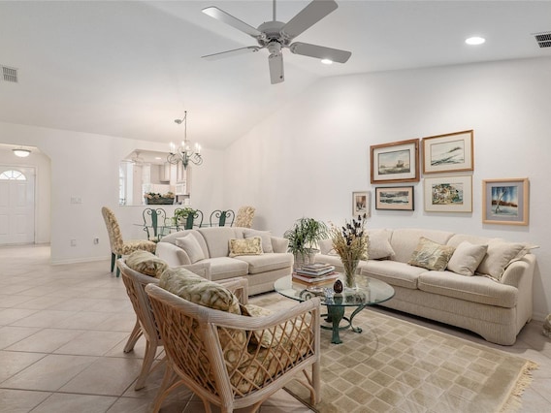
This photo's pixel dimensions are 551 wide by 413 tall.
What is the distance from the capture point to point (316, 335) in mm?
1947

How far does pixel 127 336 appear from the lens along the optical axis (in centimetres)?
293

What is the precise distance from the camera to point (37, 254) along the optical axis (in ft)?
22.8

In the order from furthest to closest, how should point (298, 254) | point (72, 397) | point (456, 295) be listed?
point (298, 254)
point (456, 295)
point (72, 397)

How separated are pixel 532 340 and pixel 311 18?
11.1ft

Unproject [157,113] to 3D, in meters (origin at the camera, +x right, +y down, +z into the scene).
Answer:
(-2.21, -1.74, 5.89)

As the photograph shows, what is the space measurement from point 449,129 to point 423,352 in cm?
284

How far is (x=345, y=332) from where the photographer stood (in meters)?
3.01

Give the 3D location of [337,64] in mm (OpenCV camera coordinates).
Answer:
(929, -2139, 4701)

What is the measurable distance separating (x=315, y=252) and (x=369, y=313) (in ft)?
5.53

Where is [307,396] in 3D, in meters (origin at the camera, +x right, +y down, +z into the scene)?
(0.22, 1.25, 2.06)

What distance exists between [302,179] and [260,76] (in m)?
1.96

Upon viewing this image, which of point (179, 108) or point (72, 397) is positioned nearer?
point (72, 397)

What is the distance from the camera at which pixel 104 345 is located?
2748 millimetres

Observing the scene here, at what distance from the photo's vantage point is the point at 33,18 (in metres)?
3.40

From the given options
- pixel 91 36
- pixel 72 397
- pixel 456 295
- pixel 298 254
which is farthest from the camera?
pixel 298 254

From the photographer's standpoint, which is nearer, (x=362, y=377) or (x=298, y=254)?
(x=362, y=377)

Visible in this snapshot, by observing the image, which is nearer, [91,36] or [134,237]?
[91,36]

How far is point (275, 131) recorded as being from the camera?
648cm

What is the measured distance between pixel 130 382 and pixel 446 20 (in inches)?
158

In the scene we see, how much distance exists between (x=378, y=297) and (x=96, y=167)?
6.03 metres

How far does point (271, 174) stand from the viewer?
6555 millimetres

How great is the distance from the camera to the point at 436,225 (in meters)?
4.18
